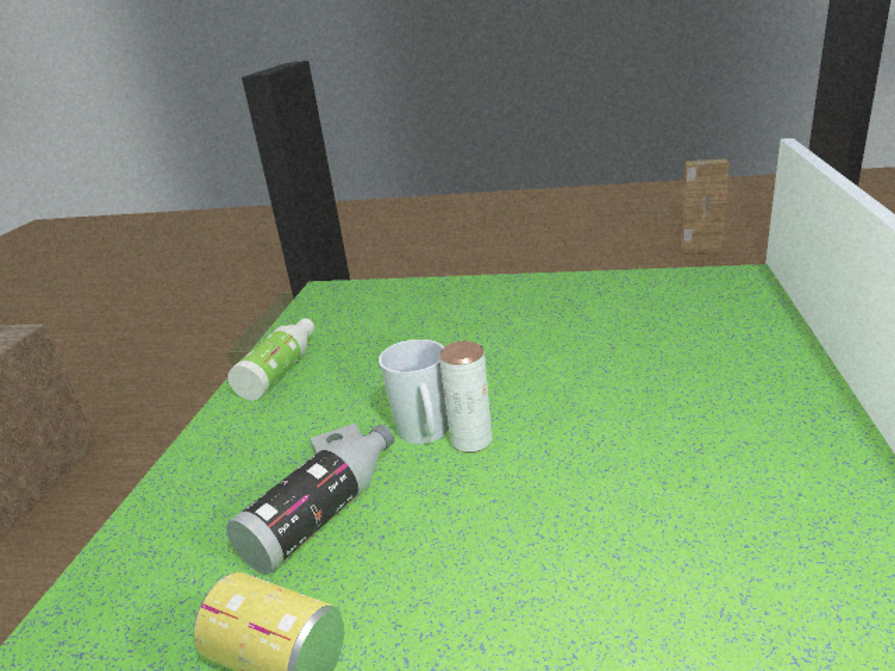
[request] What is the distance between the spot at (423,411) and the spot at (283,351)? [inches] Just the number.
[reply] 12
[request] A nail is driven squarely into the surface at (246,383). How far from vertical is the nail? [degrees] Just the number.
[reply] 90
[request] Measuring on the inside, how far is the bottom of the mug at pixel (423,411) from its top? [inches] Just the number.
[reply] 4
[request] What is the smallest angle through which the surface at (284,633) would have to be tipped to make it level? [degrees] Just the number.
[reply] 24
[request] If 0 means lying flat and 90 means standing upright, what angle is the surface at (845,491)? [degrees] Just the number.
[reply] 0
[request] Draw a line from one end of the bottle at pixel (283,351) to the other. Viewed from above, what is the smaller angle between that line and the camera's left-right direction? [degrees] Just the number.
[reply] 71
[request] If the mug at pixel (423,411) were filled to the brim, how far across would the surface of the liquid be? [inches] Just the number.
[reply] 3
